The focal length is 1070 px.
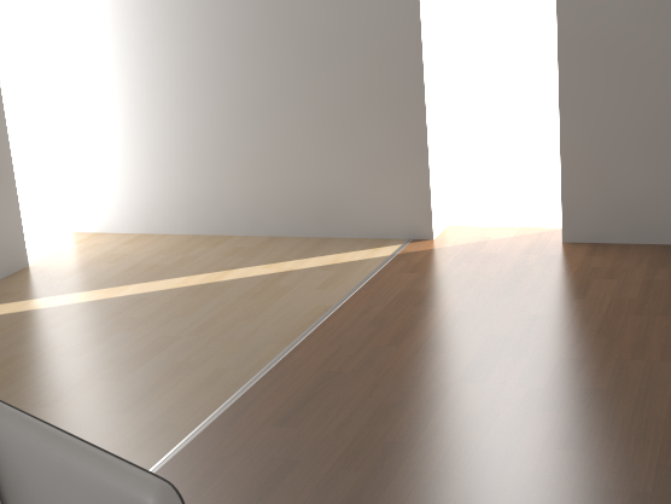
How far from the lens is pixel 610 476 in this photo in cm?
309

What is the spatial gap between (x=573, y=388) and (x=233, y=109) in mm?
2980

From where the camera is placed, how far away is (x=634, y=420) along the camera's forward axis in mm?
3438

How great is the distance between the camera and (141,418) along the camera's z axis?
149 inches

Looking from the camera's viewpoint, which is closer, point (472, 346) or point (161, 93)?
point (472, 346)

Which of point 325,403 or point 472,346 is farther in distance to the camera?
point 472,346

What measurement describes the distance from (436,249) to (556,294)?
1006 millimetres

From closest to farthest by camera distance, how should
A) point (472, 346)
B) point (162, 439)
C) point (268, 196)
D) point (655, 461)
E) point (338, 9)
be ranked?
point (655, 461), point (162, 439), point (472, 346), point (338, 9), point (268, 196)

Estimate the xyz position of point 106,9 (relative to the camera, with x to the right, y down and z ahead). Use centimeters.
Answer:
(-129, -138, 613)

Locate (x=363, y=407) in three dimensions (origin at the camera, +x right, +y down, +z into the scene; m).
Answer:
(0.10, 0.54, 3.72)

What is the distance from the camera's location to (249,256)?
5759 millimetres

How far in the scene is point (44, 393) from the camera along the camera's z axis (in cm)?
410

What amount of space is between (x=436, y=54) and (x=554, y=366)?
2380mm

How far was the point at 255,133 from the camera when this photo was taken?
6.01 meters

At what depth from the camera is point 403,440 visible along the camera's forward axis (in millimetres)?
3444

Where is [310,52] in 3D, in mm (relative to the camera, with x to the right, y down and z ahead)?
(-132, -1072, 5759)

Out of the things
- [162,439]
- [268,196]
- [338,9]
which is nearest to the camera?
[162,439]

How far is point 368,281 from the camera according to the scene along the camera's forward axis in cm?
516

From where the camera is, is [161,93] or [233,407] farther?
[161,93]

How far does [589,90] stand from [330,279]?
1.60m

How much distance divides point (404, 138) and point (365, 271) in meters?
0.83

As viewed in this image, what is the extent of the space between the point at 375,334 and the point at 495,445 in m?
1.16

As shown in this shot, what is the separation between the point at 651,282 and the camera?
4785mm
